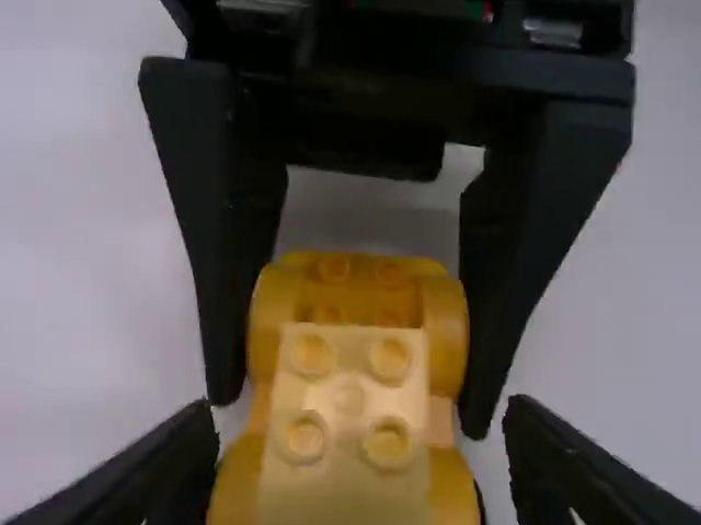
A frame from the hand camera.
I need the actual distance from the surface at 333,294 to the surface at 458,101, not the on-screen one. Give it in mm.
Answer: The surface at 458,101 lies at a distance from the surface at 333,294 of about 53 millimeters.
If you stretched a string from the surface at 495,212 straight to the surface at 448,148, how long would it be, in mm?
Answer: The distance separating the surface at 495,212 and the surface at 448,148 is roughly 87 millimeters.
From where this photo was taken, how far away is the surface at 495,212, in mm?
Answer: Measured from the camera, the surface at 495,212 is 109 millimeters away.
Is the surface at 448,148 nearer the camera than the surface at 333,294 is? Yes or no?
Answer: No
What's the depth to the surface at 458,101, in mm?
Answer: In camera coordinates, the surface at 458,101 has a depth of 93 millimeters.
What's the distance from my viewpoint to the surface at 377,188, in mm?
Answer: The estimated depth of the surface at 377,188 from the camera is 173 millimeters.
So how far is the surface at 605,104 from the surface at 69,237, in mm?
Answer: In the real scene, the surface at 605,104 and the surface at 69,237 are separated by 170 millimeters, point to point.
